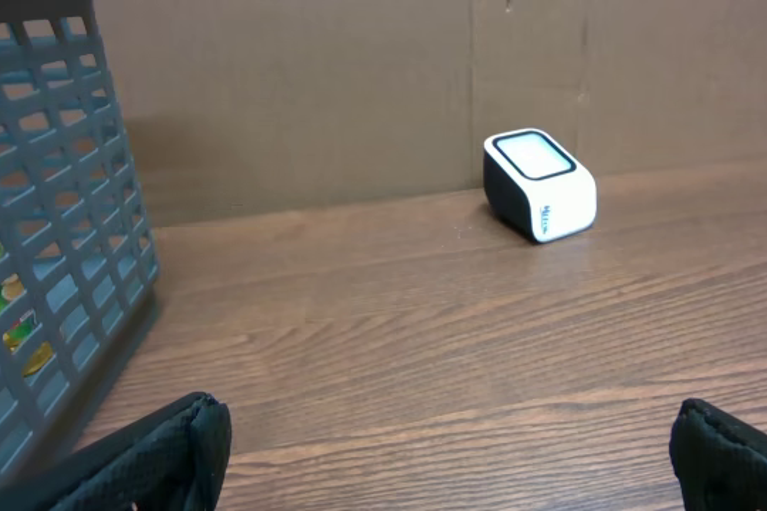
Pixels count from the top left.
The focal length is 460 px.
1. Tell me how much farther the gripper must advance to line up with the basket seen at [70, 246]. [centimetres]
18.8 centimetres
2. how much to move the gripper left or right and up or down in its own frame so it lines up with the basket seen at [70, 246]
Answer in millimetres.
233 millimetres left, then 48 millimetres down
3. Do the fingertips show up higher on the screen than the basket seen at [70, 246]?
no
